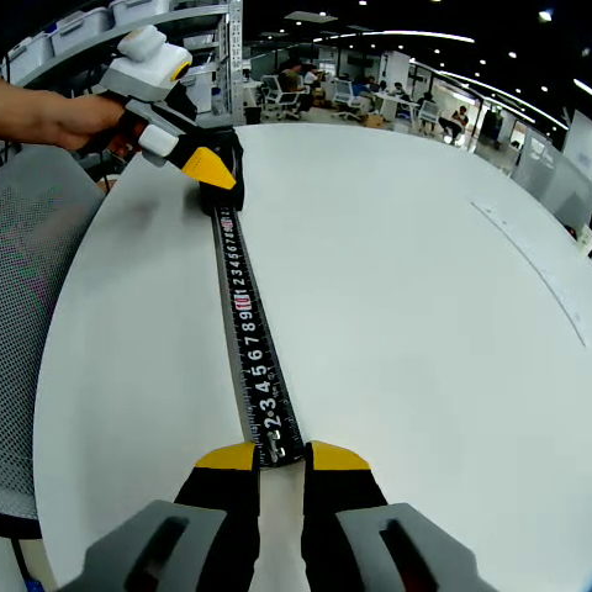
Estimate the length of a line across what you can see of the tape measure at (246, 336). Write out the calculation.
Physical size ≈ 2.5 cm
Edges: (229, 342), (269, 330)
Size in the image = sqrt((269 - 229)^2 + (342 - 330)^2) = 42 px
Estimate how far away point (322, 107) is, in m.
3.57
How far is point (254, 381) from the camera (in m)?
0.13
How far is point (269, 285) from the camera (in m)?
0.19
